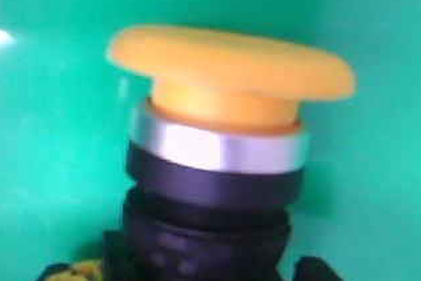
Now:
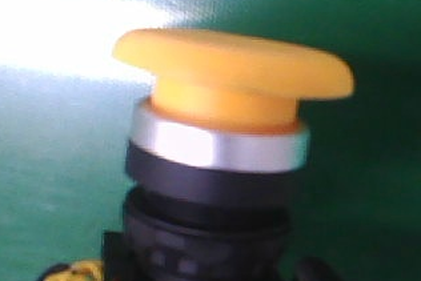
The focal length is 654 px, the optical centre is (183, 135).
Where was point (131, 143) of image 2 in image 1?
moved
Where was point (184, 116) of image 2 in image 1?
moved
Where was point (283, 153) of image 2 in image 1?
moved
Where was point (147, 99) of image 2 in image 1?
moved
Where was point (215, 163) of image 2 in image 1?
moved
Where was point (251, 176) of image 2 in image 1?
moved
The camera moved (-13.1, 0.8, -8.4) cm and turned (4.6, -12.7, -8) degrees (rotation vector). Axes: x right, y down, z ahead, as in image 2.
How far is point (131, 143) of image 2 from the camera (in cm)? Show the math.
In image 1: it moved, so can't triangulate
Depth by eye ≈ 10.1 cm
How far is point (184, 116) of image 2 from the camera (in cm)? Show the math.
In image 1: it moved, so can't triangulate
Depth by eye ≈ 9.4 cm
